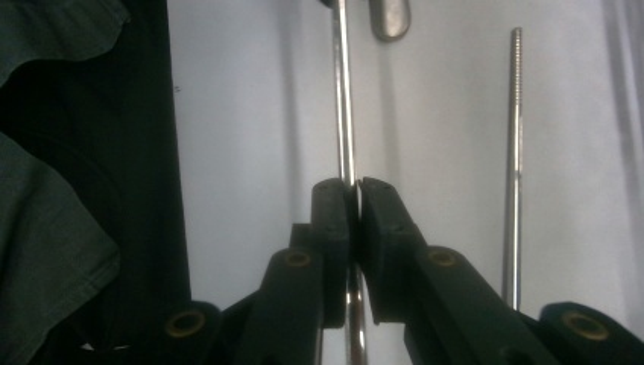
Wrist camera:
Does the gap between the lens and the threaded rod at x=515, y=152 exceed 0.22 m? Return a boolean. false
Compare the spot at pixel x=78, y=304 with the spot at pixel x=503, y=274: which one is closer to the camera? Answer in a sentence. The spot at pixel x=503, y=274 is closer to the camera.
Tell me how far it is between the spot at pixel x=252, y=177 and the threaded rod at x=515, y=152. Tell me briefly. Roughly 0.135 m.
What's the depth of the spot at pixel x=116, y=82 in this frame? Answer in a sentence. It's 0.214 m away.
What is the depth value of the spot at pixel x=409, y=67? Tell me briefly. Looks like 0.168 m.
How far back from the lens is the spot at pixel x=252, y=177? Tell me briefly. 0.162 m or so.
